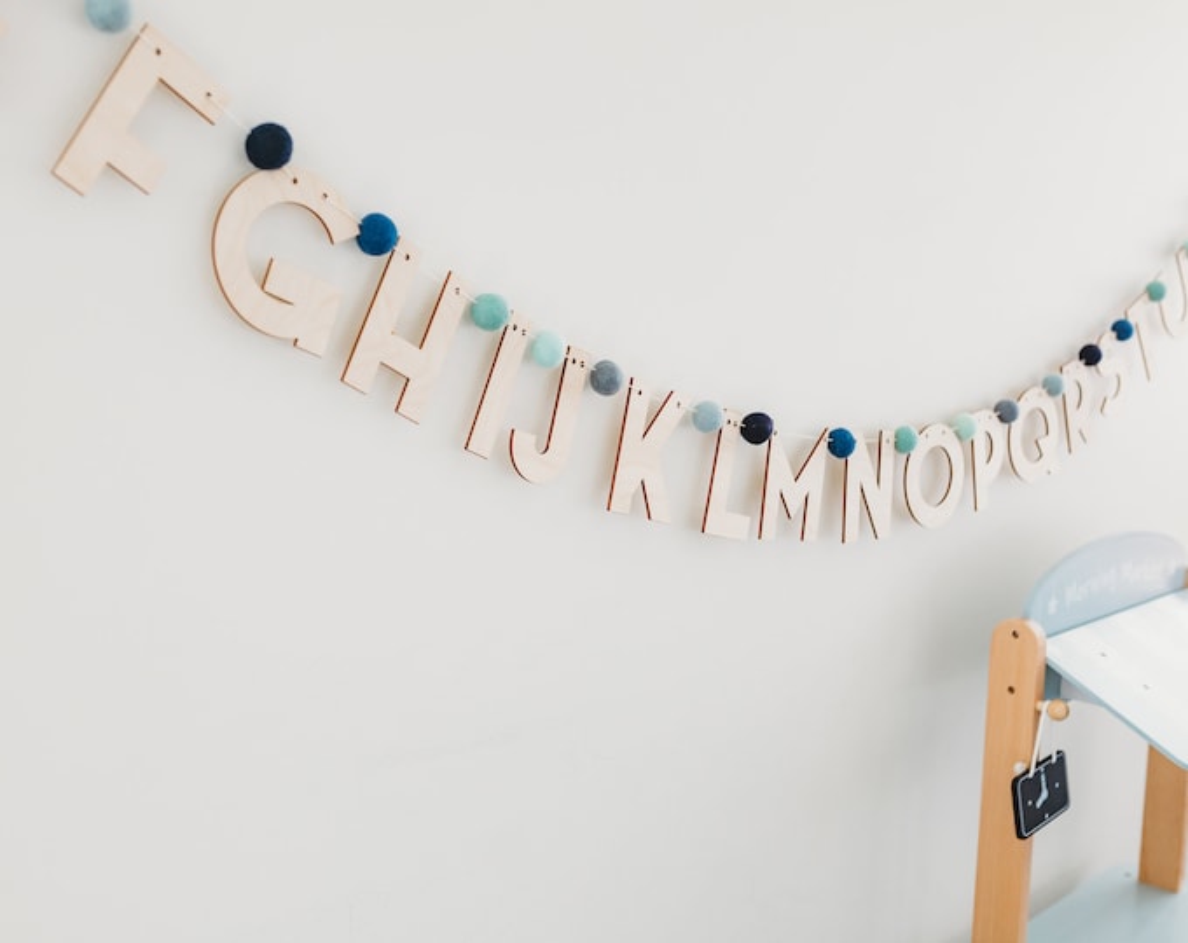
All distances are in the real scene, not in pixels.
The direct distance between the point at (x=1176, y=42) and the point at (x=916, y=605) works out to two feet.
Looking through the camera, the point at (x=1176, y=42) is about five feet away.
The camera sees the black hanging tag at a depth of five feet.
For the point at (x=1012, y=669) versus the point at (x=276, y=456), closer to the camera is the point at (x=276, y=456).
Between the point at (x=1012, y=669) and the point at (x=276, y=456), the distance is two feet.
The estimated depth of the point at (x=916, y=605) from the camera is five feet.
